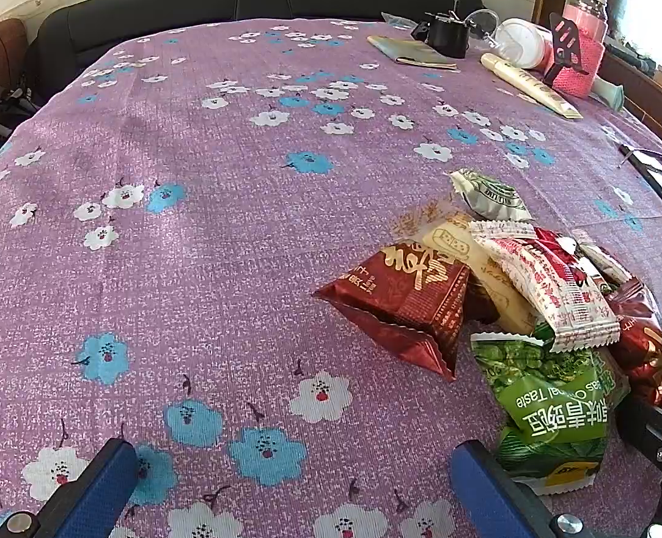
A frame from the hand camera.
Seen from the camera, the surface at (265, 480) lies at a depth of 4 inches.
Seen from the camera, the surface at (420, 113) lies at a depth of 11 inches.
Seen from the camera, the surface at (195, 460) lies at a depth of 4 inches.
Seen from the camera, the surface at (593, 290) lies at a depth of 5 inches.
Seen from the camera, the surface at (224, 39) lies at a depth of 17 inches.
